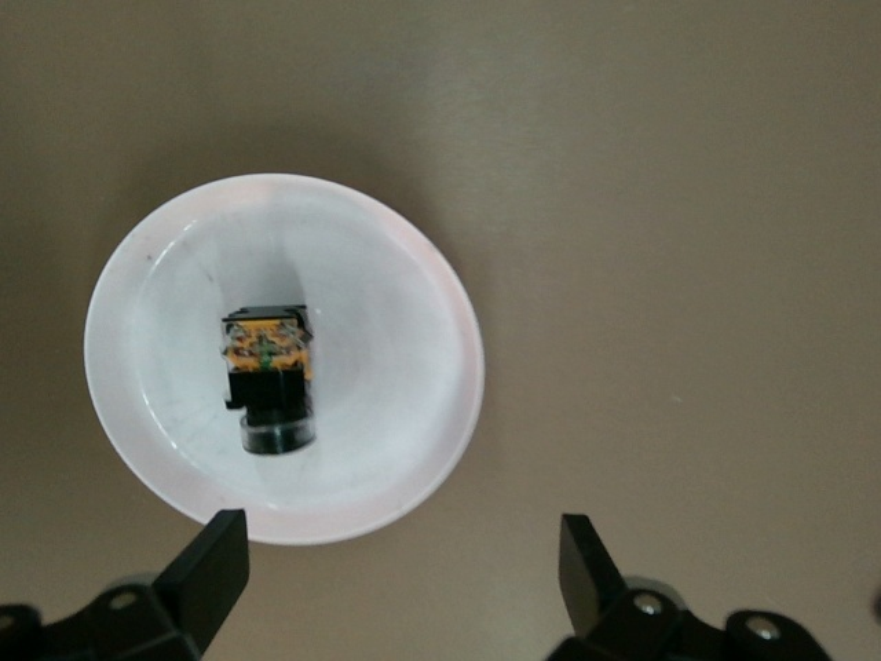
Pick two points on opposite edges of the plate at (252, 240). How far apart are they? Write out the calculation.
Real size ≈ 18.7 cm
Edges: (92, 295), (475, 419)
Apparent size = √((475 - 92)² + (419 - 295)²) = 403 px
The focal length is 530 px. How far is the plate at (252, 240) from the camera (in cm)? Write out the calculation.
Distance = focal length × real size / apparent size = 530 × 18.7 / 403 = 24.6 cm
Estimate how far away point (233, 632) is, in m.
0.31
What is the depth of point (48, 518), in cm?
28.5
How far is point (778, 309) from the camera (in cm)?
27.7
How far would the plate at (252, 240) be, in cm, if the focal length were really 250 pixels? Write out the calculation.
Distance = focal length × real size / apparent size = 250 × 18.7 / 403 = 11.6 cm
